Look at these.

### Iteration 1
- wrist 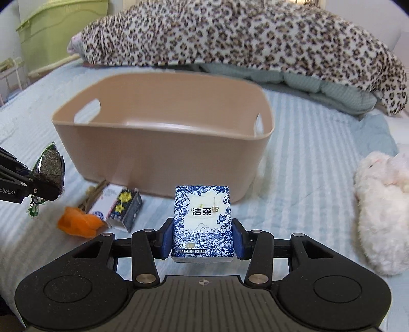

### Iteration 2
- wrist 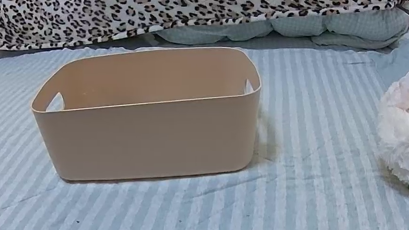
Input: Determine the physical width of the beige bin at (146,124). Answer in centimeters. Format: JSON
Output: {"value_cm": 27.0}
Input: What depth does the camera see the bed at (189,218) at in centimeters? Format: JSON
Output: {"value_cm": 39.7}
